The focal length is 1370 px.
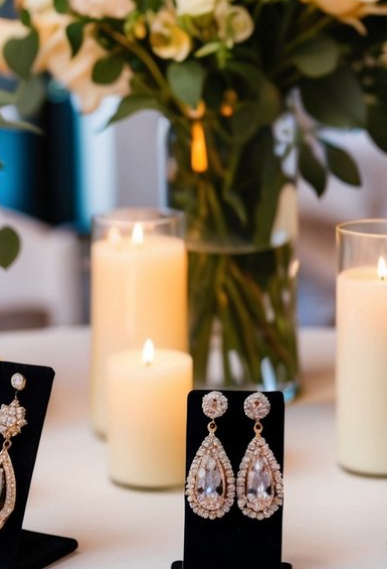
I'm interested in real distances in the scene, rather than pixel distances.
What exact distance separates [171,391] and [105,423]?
19cm

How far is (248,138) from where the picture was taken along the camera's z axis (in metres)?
1.41

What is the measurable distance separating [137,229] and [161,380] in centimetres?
20

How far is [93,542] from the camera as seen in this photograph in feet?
3.75

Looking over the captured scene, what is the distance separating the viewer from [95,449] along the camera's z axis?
1.39 meters

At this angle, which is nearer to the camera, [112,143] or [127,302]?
[127,302]

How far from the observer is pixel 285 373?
59.3 inches

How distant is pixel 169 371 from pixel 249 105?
316mm

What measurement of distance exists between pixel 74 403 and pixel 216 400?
0.55 metres

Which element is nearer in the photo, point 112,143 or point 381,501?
point 381,501

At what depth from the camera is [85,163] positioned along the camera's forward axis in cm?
463

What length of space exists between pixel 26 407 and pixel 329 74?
1.83ft

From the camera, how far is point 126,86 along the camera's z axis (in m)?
1.49

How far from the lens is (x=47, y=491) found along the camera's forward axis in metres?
1.27

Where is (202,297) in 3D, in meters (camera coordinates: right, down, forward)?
(0.01, 0.01, 1.48)

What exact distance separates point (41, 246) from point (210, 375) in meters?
1.73

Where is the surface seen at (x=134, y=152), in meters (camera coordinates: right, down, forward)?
(-0.17, -0.37, 3.82)

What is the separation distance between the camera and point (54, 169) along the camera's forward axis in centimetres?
459

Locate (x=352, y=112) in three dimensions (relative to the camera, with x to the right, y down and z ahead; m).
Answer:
(0.17, -0.18, 1.42)

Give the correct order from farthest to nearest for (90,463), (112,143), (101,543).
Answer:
(112,143) > (90,463) > (101,543)

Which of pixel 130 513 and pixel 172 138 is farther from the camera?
pixel 172 138

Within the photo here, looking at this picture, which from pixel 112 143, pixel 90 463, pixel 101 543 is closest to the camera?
pixel 101 543

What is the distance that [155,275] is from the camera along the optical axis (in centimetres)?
137
